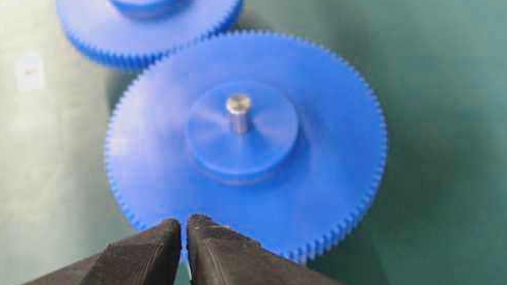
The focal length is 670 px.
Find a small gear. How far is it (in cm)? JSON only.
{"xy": [130, 10], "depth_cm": 41.1}
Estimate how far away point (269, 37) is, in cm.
39.0
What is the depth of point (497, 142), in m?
0.399
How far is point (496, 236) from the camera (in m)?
0.371
